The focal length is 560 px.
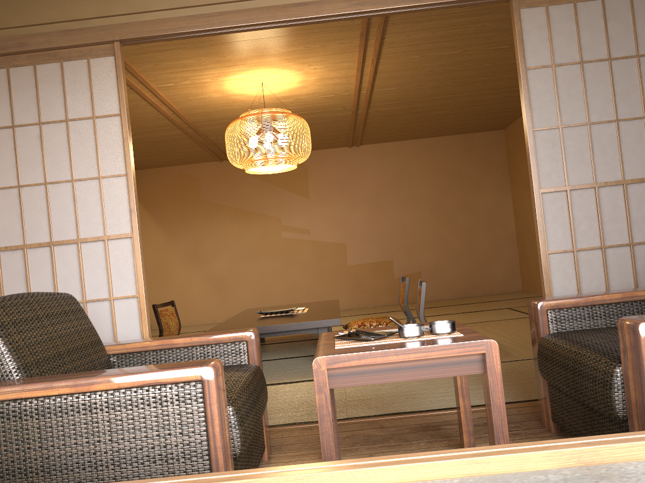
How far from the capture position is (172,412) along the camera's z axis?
1498 millimetres

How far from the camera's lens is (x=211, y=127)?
21.8 feet

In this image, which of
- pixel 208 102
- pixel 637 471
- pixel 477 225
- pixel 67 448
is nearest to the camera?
pixel 637 471

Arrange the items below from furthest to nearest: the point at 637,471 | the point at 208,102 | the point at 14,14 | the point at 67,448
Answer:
the point at 208,102 → the point at 14,14 → the point at 67,448 → the point at 637,471

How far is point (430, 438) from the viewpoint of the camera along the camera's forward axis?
2.30m

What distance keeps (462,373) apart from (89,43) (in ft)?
7.57

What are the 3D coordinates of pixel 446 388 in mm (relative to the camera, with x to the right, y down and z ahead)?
(688, 755, 3089)

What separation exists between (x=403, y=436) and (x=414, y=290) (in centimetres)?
628

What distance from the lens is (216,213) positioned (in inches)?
341

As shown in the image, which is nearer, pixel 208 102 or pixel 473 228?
pixel 208 102

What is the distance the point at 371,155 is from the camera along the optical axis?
8.60m

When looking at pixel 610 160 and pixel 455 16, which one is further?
pixel 455 16

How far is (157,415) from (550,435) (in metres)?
1.53

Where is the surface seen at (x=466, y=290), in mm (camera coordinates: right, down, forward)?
(2200, 576, 8538)

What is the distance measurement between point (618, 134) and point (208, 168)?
6.84 meters

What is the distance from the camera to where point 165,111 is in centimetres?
576

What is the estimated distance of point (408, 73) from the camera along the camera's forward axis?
539cm

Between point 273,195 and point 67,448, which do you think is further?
point 273,195

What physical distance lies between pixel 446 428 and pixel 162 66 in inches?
143

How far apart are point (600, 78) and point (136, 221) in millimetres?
2947

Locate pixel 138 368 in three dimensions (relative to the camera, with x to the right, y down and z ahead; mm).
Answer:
(-516, 327, 1568)

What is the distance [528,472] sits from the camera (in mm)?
963

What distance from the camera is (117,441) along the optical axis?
4.93ft
